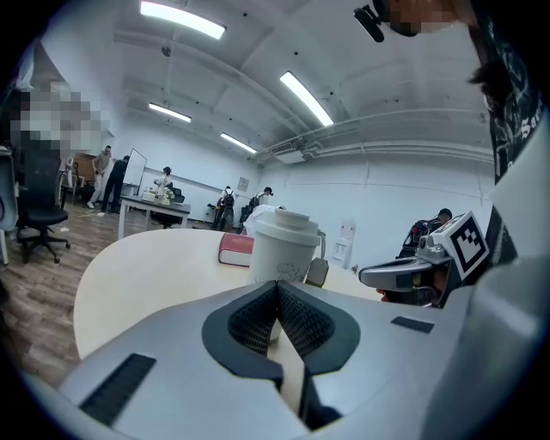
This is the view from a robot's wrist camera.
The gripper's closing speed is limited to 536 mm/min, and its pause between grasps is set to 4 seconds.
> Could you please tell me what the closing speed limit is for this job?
536 mm/min
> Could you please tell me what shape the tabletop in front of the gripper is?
The tabletop has a rounded shape with a curved edge.
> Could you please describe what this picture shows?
A wide-angle view from a gripper shows a pale table with a white lidded cup and a red item on it, in a large white-walled room with several people, desks and ceiling lights.
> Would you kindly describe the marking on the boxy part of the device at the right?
It has a black and white square marker made of blocky shapes, like a printed tag.
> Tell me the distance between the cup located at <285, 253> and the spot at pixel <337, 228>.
3.18m
